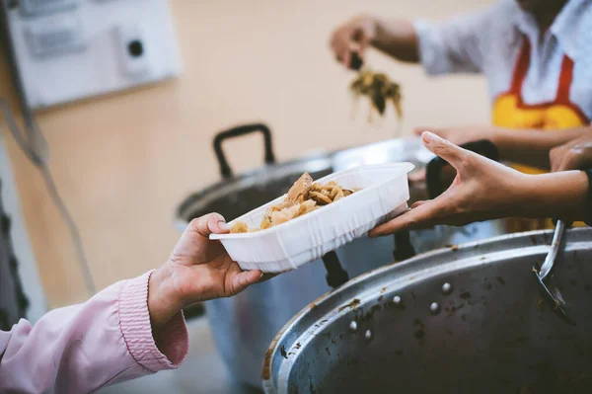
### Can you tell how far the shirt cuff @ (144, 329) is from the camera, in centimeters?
76.5 cm.

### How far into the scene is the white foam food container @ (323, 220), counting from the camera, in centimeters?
66.8 cm.

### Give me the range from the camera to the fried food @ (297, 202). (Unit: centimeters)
71.4 cm.

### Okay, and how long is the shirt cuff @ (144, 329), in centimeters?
9.4 cm.

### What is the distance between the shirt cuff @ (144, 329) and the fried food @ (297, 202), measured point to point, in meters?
0.194 m.

